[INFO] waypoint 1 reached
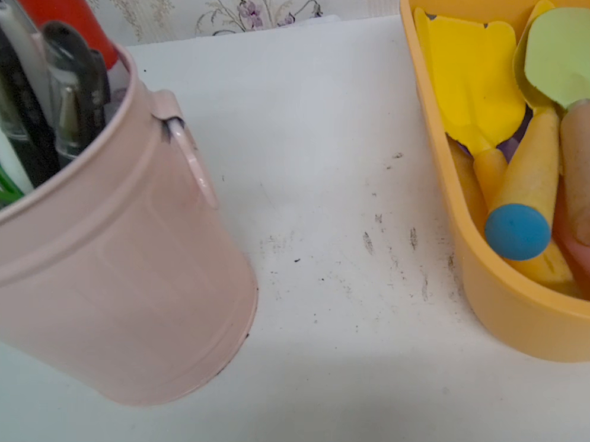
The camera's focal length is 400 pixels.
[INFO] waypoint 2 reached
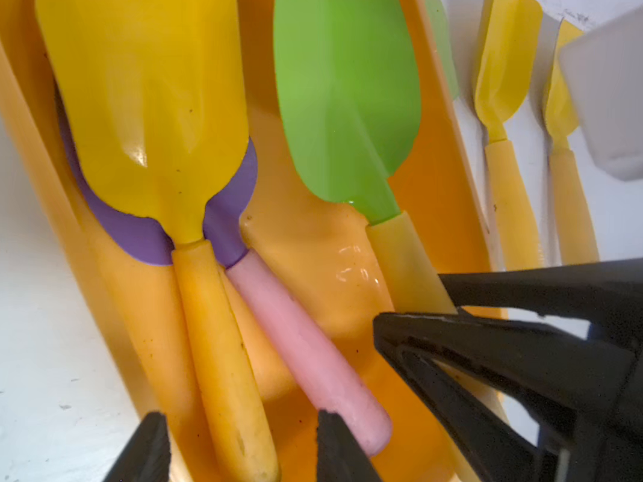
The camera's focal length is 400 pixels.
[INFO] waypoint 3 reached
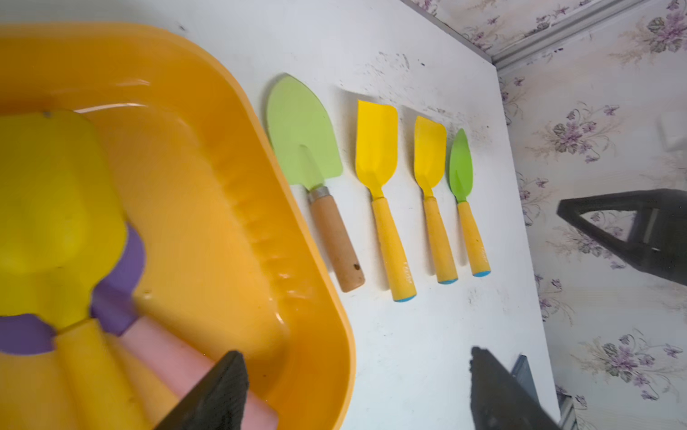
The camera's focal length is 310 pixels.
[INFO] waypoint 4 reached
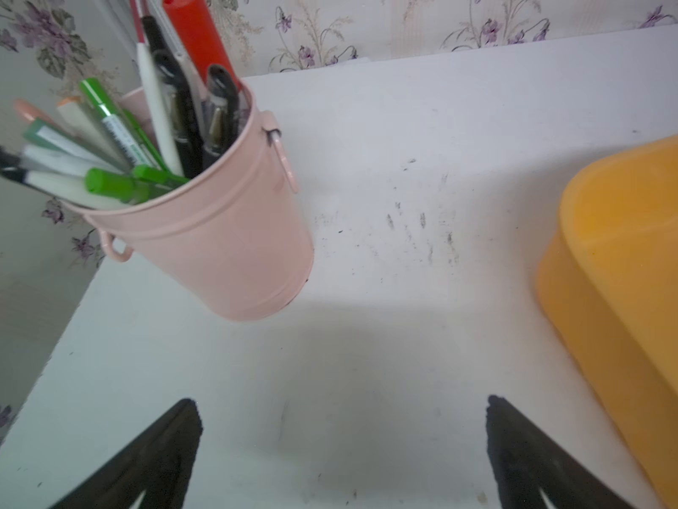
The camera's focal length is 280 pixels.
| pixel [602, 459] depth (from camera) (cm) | 14 |
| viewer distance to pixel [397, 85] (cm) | 33 |
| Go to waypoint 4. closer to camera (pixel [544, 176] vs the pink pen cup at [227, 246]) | pink pen cup at [227, 246] |
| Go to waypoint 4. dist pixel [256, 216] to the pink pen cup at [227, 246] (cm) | 2 |
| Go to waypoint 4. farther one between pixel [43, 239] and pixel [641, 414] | pixel [43, 239] |
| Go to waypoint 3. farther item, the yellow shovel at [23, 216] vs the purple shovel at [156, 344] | purple shovel |
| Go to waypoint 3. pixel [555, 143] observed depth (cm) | 66 |
